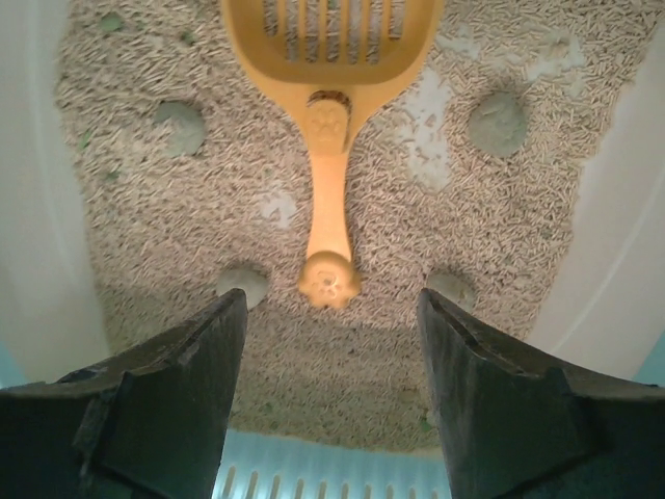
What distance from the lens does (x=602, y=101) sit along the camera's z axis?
22.6 cm

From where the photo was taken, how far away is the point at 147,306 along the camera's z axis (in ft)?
0.899

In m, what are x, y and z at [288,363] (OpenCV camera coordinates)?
(-0.035, 0.083, 0.295)

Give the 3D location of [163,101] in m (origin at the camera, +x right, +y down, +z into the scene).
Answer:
(-0.093, -0.080, 0.217)

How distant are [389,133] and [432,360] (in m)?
0.154

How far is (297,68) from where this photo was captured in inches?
8.36

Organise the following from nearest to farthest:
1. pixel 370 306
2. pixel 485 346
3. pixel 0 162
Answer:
pixel 485 346 < pixel 0 162 < pixel 370 306

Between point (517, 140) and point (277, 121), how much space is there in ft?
0.447

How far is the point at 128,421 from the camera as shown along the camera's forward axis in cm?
6.6

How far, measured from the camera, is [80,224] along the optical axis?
24.2 cm

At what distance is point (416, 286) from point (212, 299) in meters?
0.138

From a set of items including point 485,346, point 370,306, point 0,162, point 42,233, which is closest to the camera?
point 485,346

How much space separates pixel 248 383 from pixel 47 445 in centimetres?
26.4

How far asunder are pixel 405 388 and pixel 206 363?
236mm

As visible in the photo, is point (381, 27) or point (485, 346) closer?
point (485, 346)

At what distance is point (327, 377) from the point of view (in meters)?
0.301

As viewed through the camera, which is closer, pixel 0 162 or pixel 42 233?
pixel 0 162

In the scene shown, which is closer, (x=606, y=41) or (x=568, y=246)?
(x=606, y=41)

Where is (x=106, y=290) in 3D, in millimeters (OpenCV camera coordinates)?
(-153, 27, 268)

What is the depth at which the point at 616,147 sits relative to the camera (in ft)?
0.756

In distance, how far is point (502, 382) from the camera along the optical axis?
76mm

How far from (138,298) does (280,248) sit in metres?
0.102

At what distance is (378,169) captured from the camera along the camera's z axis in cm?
24.6
